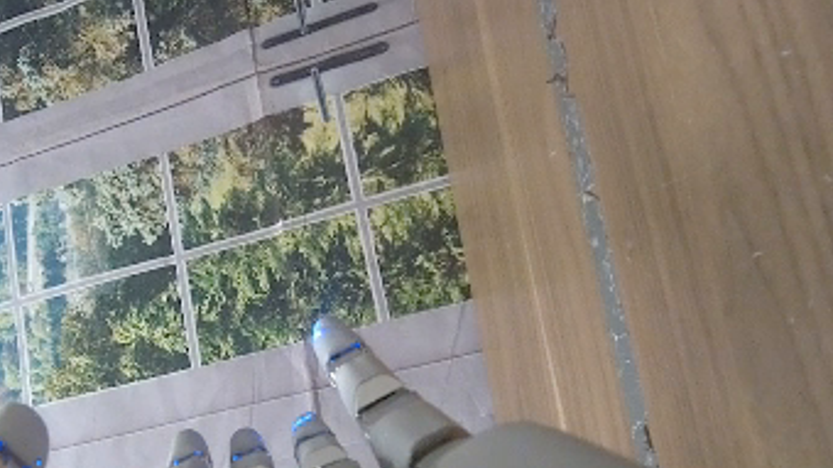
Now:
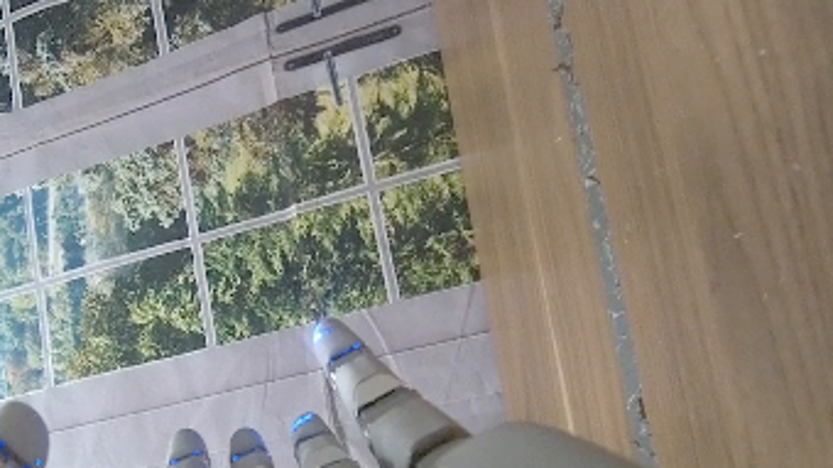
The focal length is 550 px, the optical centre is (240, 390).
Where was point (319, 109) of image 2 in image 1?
[306, 125]
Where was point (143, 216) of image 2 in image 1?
[125, 233]
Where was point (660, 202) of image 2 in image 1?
[666, 218]
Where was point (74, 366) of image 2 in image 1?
[53, 386]
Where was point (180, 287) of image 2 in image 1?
[163, 305]
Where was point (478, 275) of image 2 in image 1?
[469, 294]
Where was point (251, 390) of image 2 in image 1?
[236, 412]
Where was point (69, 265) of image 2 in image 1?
[49, 283]
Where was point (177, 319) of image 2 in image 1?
[160, 339]
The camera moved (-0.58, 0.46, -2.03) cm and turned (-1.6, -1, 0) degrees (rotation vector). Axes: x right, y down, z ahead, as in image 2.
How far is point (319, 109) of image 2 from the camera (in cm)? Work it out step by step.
Match in image 1: (306, 125)
Lens distortion: small, but non-square pixels can throw off triangulation
Depth ≈ 59.5 cm
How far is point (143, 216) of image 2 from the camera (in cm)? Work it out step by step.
Match in image 1: (125, 233)
Lens distortion: small, but non-square pixels can throw off triangulation
Depth ≈ 63.1 cm
